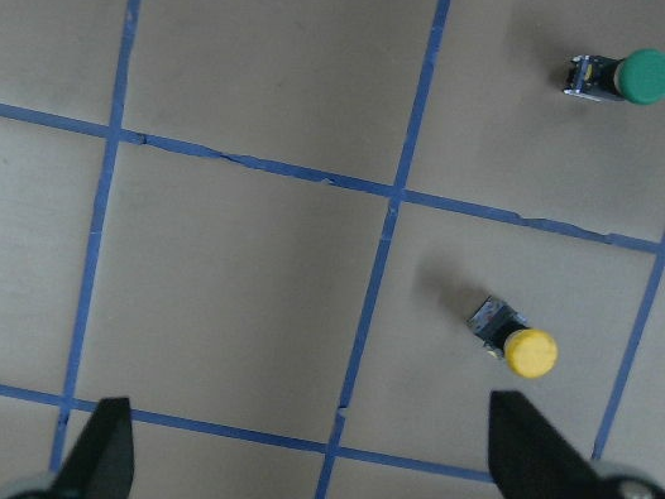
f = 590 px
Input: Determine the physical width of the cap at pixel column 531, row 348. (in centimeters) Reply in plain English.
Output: About 3.9 centimeters, judging by the image.
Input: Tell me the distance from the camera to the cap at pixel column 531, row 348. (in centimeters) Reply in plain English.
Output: Somewhere near 43.3 centimeters.
